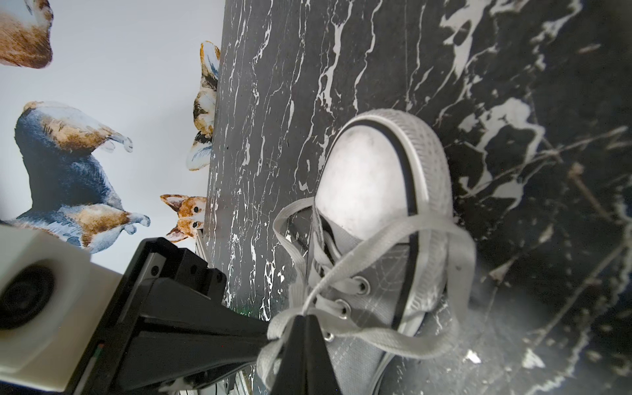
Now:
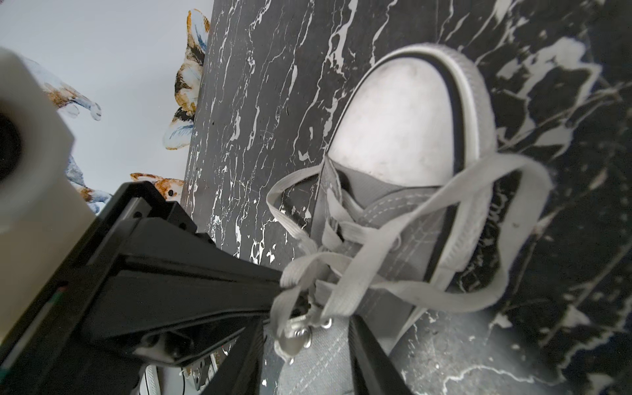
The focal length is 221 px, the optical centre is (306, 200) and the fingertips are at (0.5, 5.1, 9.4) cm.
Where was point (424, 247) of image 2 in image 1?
[391, 294]
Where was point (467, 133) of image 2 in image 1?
[418, 197]
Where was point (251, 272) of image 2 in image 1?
[244, 326]
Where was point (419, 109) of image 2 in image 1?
[377, 175]
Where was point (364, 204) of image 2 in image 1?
[341, 251]
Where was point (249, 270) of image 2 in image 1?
[242, 324]
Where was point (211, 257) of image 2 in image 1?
[210, 314]
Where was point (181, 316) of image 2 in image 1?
[188, 368]
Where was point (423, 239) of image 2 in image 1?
[388, 287]
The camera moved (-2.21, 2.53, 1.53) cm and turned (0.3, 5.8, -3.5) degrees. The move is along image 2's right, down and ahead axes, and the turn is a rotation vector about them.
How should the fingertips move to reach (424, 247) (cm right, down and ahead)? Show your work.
Match in image 1: (391, 294)
Lens distortion: small
With the camera's turn undone = (391, 294) rotated by (-0.3, -5.8, 3.5) degrees = (361, 297)
Shift in x = 361 − 424 = -63 px
Pixels from centre = 361 − 306 = 55 px
Depth = (focal length × move right − pixels from centre × move ahead) / shift = (221 × (-2.21) − 55 × 1.53) / (-63) = (-488.41 − 84.15) / (-63) = -572.56 / (-63) = 9.1 cm
Right of the camera = (x − centre x) × depth / focal length = (424 − 306) × 9.1 / 221 = 4.9 cm
Down from the camera = (y − centre y) × depth / focal length = (247 − 200) × 9.1 / 221 = 1.9 cm
Offset = (right, down, depth) − fingertips = (4.9, 1.9, 9.1) − (0.5, 5.1, 9.4) = (4.4, -3.2, -0.3) cm
Would closing now pinch that exact spot? no
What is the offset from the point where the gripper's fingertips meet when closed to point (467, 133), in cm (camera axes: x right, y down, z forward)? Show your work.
Match in image 1: (418, 197)
Lens distortion: small
With the camera's turn undone = (418, 197) rotated by (-0.3, -5.8, 3.5) degrees = (391, 204)
Shift in x = 391 − 467 = -76 px
Pixels from centre = 391 − 306 = 85 px
Depth = (focal length × move right − pixels from centre × move ahead) / shift = (221 × (-2.21) − 85 × 1.53) / (-76) = (-488.41 − 130.05) / (-76) = -618.46 / (-76) = 8.1 cm
Right of the camera ≈ 5.9 cm
Down from the camera ≈ -2.3 cm
Offset = (right, down, depth) − fingertips = (5.9, -2.3, 8.1) − (0.5, 5.1, 9.4) = (5.4, -7.4, -1.3) cm
Would closing now pinch that exact spot? no
